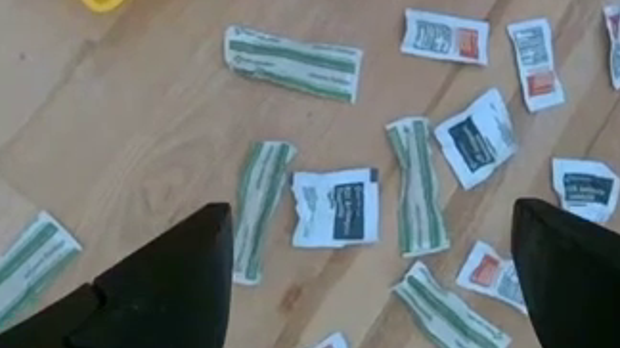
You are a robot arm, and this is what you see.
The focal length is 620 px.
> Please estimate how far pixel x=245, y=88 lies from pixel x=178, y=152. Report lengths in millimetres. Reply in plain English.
Best guess: 55 millimetres.
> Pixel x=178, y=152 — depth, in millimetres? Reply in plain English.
Depth: 361 millimetres.
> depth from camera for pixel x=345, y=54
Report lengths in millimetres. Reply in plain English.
About 387 millimetres.
